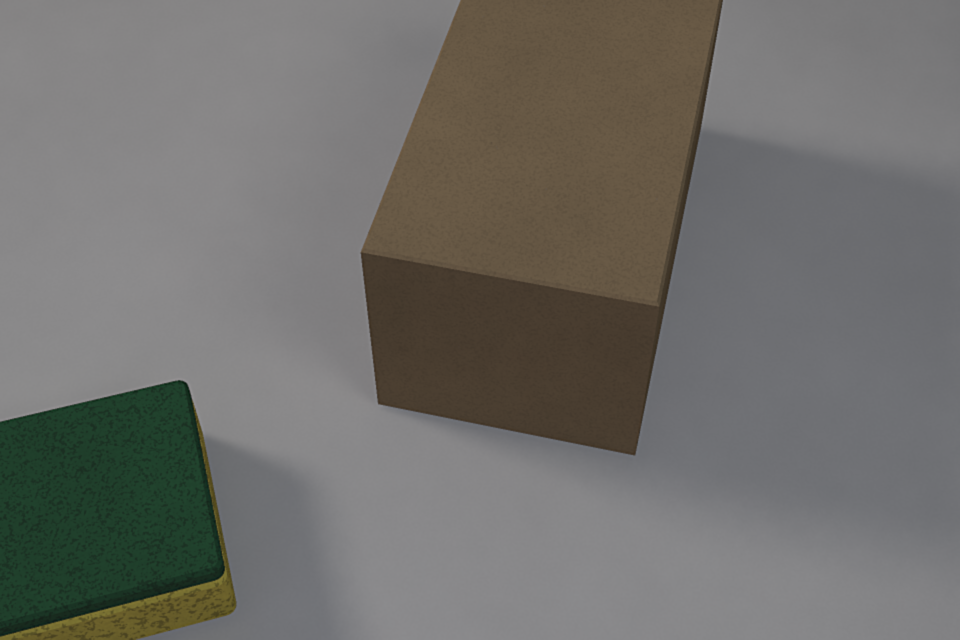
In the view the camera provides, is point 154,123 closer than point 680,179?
No

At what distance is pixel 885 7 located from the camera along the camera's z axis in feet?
1.612

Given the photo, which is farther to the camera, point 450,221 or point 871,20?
point 871,20

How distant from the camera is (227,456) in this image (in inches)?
14.59

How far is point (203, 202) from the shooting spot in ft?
1.415

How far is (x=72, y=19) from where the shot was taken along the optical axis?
19.26 inches

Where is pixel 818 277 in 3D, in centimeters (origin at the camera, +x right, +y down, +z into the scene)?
(10.5, -1.3, 41.0)

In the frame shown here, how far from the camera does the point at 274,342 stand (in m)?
0.396

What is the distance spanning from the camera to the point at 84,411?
1.144 ft

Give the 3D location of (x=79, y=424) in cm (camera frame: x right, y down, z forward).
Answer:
(-10.5, 2.7, 34.6)

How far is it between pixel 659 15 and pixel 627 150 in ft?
0.187

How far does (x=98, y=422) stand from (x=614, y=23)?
0.596ft

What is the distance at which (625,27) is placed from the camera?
380mm

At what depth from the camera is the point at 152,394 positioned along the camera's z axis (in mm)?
352

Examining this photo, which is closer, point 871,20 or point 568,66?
point 568,66

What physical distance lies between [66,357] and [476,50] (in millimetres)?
151

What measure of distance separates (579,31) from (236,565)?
17.7 centimetres
